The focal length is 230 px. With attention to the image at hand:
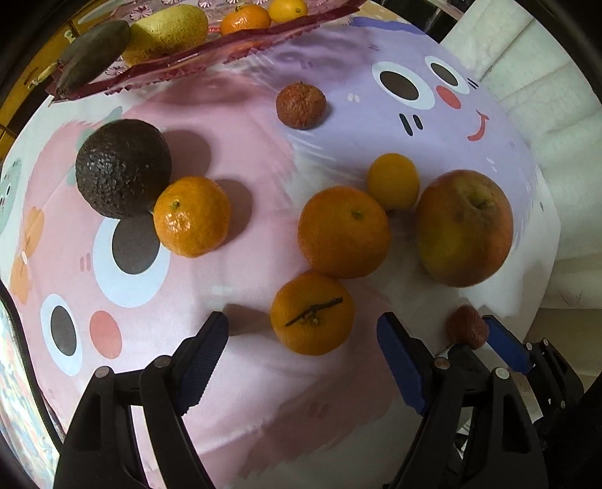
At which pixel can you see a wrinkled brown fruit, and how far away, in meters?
(301,105), 0.115 meters

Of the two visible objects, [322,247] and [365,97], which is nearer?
[322,247]

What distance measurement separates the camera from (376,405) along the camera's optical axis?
0.12 meters

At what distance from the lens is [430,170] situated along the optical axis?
14.5 cm

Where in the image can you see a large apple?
(464,227)

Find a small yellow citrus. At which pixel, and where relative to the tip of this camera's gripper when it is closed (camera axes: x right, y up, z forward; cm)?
[393, 180], offset (5.0, 7.5, -1.9)

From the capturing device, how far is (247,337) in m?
0.12

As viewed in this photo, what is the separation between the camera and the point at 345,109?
0.14 m

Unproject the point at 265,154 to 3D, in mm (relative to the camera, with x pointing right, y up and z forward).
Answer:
(-21, 62, 132)

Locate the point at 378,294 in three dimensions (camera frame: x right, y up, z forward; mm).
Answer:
(47, -23, 131)

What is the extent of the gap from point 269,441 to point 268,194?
157 millimetres

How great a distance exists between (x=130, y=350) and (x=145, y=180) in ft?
0.34

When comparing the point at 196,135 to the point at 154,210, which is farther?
the point at 196,135

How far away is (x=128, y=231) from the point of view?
0.12 meters

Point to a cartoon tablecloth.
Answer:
(338,124)

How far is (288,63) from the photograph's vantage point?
0.14 metres

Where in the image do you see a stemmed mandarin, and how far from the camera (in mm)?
(312, 314), 93 mm

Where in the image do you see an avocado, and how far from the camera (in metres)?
(122, 167), 0.080 metres

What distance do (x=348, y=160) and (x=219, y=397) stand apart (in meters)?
0.17

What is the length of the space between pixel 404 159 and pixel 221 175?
0.11m

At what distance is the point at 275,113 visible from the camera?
13.6 cm

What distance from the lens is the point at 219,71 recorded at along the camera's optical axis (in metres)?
0.14

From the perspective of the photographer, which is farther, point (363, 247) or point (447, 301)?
point (447, 301)
